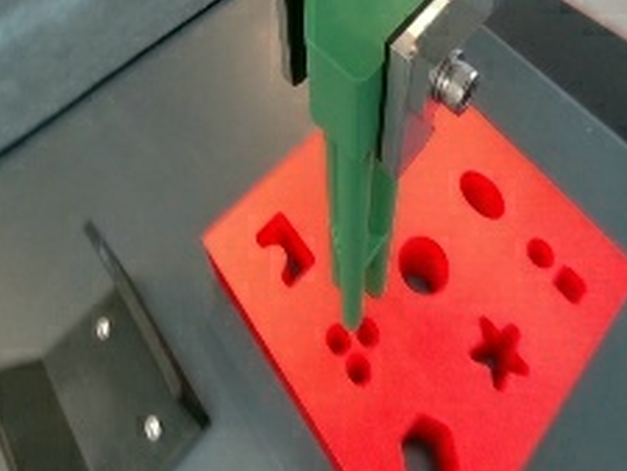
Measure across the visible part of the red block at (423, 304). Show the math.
Physical size ≈ 22.9 cm
Edges: (308, 420), (548, 180)
Apparent size = √((548 - 308)² + (420 - 180)²) = 339 px
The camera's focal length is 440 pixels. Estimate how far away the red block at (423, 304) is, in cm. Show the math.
Distance = focal length × physical size / apparent size = 440 × 22.9 / 339 = 29.7 cm
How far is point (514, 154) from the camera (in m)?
0.352
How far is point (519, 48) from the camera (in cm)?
46.4
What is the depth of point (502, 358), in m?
0.303
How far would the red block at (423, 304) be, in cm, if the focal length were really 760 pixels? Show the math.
Distance = focal length × physical size / apparent size = 760 × 22.9 / 339 = 51.3 cm
